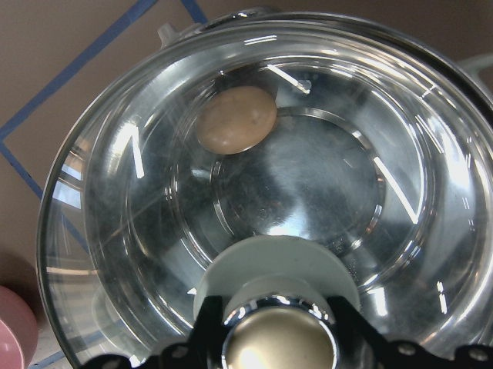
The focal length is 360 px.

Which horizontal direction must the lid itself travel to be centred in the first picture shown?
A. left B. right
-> A
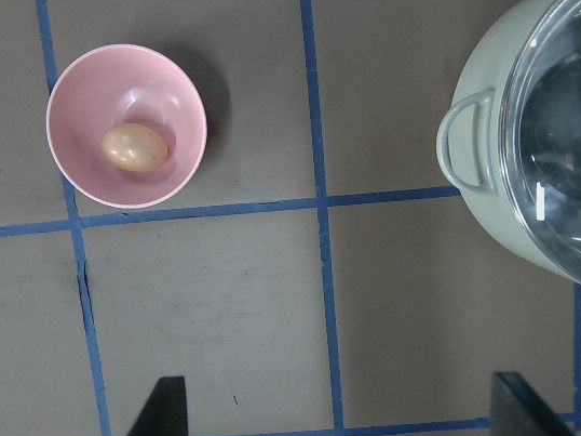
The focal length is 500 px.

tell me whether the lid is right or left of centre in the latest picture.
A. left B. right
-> B
